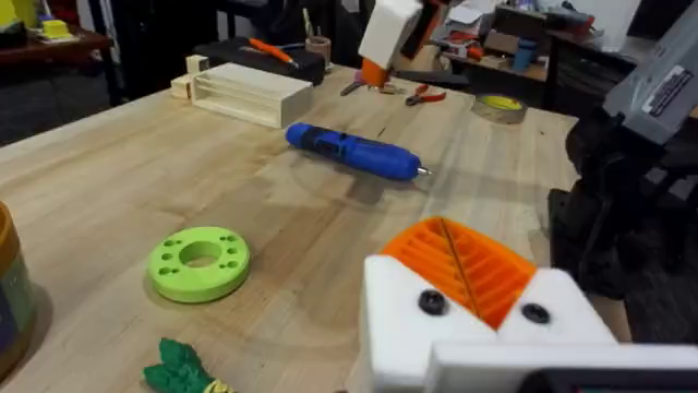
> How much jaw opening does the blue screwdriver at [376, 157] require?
4.1 centimeters.
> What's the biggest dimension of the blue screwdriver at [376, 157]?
22.0 centimeters.
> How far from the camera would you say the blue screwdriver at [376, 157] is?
54.1 centimeters.
